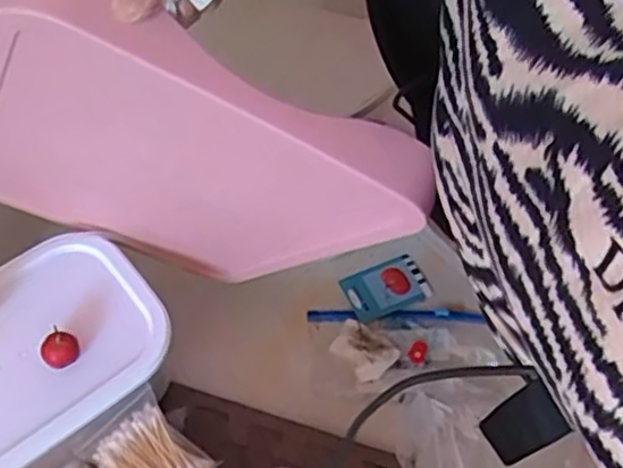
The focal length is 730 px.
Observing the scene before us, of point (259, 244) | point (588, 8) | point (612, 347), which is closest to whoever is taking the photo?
point (612, 347)

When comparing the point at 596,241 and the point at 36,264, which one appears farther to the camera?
the point at 36,264

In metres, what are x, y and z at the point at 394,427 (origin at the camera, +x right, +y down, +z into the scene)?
(0.082, 0.192, 0.719)

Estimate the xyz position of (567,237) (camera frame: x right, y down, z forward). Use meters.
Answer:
(0.076, 0.001, 0.216)

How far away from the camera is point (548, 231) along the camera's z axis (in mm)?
223

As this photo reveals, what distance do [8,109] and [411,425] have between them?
47.3cm

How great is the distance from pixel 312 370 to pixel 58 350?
0.864 feet

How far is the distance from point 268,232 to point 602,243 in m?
0.375

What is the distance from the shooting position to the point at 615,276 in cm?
20.3

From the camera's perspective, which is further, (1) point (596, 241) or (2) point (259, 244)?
(2) point (259, 244)

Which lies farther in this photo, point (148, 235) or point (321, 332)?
point (321, 332)

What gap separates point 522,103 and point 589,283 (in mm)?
65

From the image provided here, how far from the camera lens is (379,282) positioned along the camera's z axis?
79.9cm

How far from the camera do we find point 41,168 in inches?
21.77

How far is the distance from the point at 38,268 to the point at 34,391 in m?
0.112

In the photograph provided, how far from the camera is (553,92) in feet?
0.749

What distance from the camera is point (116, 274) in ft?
2.102

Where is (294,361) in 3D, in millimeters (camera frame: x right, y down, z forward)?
(-18, 133, 755)

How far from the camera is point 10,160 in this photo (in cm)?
54.8

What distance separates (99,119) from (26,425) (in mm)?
268

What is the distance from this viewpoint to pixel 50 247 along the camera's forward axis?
652 mm

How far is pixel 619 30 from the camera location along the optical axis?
220 mm

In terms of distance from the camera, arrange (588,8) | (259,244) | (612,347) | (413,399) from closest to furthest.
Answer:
(612,347)
(588,8)
(259,244)
(413,399)
